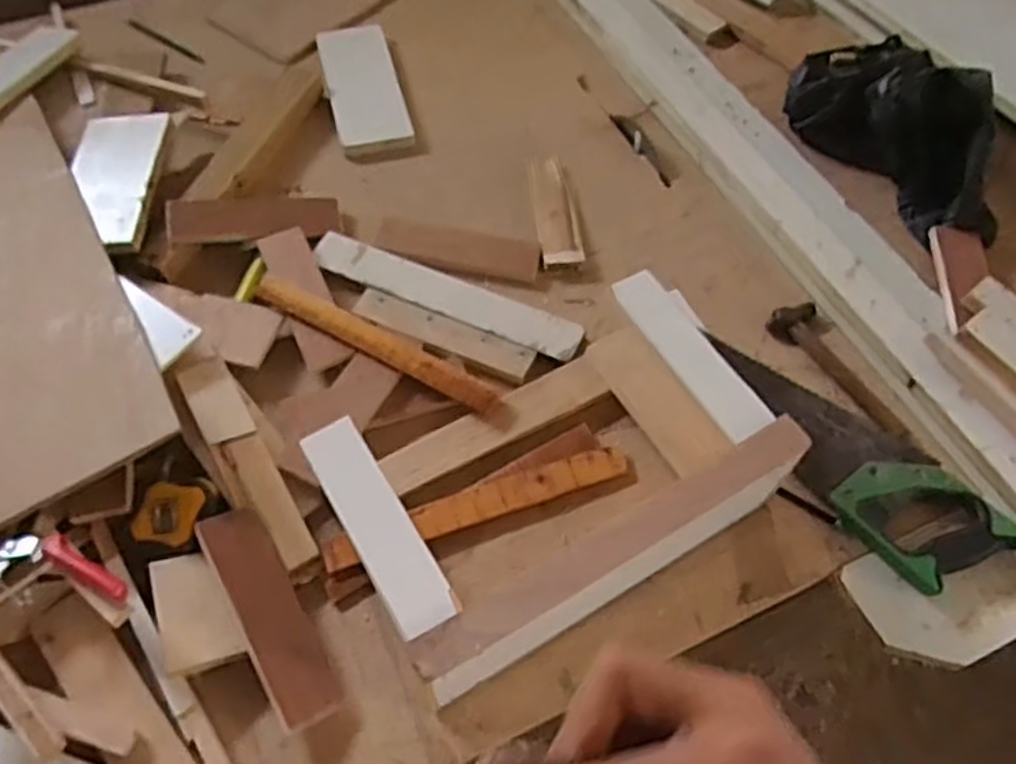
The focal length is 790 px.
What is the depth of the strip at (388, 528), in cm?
63.2
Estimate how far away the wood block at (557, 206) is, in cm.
97.4
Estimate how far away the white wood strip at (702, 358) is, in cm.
71.6
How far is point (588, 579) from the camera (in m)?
0.652
